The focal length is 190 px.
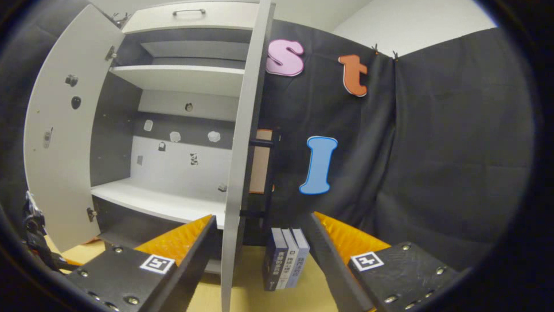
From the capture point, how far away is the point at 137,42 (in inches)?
15.79

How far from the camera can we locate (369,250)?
0.090 metres

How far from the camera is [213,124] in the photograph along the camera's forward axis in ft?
2.282

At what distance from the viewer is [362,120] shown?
0.803m

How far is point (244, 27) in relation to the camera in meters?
0.395

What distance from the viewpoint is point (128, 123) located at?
1.826ft

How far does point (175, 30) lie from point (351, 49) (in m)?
0.829

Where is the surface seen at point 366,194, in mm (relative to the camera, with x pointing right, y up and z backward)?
(481, -241, -880)

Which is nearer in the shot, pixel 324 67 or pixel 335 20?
pixel 324 67

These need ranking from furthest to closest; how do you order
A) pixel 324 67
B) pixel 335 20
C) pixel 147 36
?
pixel 335 20
pixel 324 67
pixel 147 36

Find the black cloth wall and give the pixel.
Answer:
(438, 159)

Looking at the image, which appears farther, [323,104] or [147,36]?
[323,104]

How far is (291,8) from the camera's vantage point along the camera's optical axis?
1.224m

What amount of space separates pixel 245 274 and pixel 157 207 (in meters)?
0.543

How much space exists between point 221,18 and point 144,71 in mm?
305

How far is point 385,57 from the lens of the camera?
0.730 metres

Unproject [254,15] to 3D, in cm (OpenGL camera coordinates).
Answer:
(-5.5, 47.3, -39.2)

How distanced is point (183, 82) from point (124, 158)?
0.445 meters
